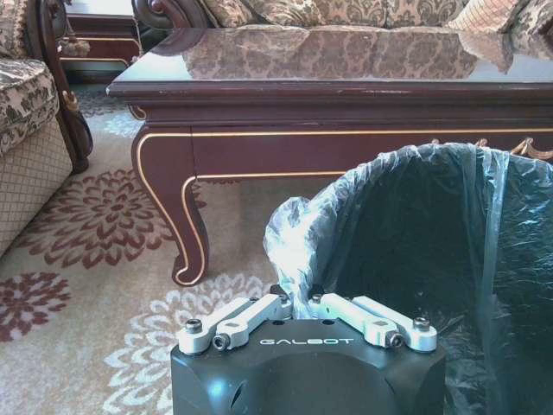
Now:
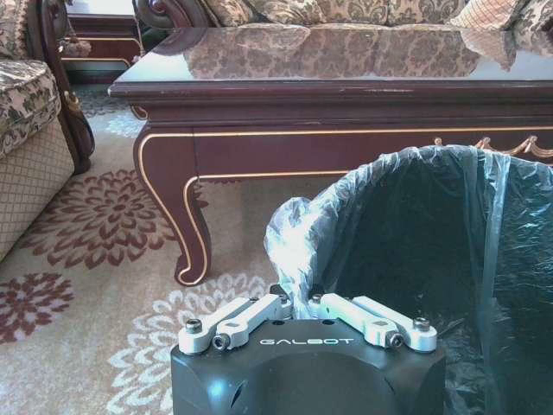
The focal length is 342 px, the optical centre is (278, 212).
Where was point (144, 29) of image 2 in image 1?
[144, 30]
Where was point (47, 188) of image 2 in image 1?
[45, 188]
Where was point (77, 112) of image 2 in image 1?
[75, 112]
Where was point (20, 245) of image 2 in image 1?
[17, 244]
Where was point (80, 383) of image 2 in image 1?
[77, 382]
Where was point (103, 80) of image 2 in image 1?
[102, 80]
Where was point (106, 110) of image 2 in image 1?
[105, 110]
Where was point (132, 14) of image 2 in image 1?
[131, 14]
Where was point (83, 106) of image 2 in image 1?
[81, 106]
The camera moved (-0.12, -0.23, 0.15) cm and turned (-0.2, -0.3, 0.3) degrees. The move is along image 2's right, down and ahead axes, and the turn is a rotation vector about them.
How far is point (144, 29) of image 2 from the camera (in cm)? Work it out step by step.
In image 1: (144, 30)
Lens distortion: small
Without the rotation = (144, 30) rotated by (0.2, 0.3, -0.3) degrees = (145, 30)
Parallax in x = 145 - 144 = 1 px, too small to triangulate
Depth ≈ 161.6 cm
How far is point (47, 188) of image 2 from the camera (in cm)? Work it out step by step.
In image 1: (45, 188)
Lens distortion: small
Without the rotation = (45, 188) rotated by (0.2, 0.3, -0.3) degrees = (47, 188)
Parallax in x = 47 - 47 = 0 px, too small to triangulate
Depth ≈ 109.6 cm
